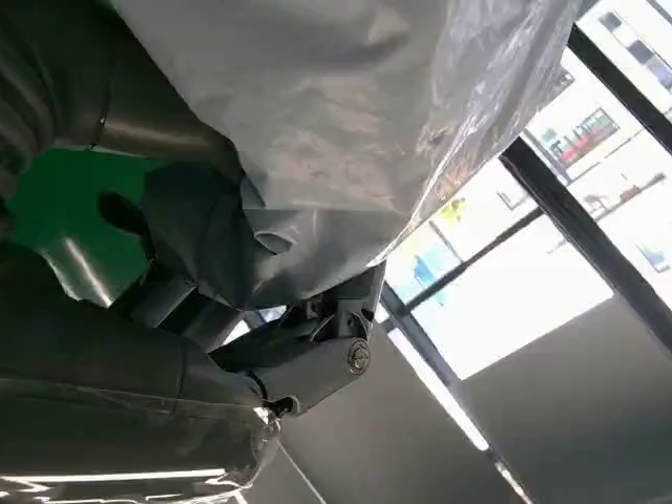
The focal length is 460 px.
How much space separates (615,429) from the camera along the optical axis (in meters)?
2.23

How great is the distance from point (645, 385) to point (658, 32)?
1664mm

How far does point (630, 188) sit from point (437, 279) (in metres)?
1.10

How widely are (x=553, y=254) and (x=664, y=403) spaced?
2.814 ft

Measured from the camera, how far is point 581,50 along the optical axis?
226.7 cm

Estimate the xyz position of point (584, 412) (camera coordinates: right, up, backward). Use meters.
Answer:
(1.244, -0.804, -2.279)

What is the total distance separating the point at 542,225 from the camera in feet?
8.06

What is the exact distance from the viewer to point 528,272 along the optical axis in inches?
99.34

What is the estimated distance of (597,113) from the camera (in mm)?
2303

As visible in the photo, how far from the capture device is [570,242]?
2405 mm

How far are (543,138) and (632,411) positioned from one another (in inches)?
56.65

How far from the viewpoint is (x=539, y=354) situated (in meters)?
2.36

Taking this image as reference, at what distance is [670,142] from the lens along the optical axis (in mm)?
2176

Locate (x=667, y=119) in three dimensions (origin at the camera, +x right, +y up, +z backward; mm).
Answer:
(1579, 634, -2180)

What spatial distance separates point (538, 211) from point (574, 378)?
0.89m

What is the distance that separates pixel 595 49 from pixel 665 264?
1127mm

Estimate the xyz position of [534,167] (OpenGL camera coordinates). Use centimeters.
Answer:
(106.3, 45.2, -244.5)

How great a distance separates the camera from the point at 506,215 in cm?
256.1
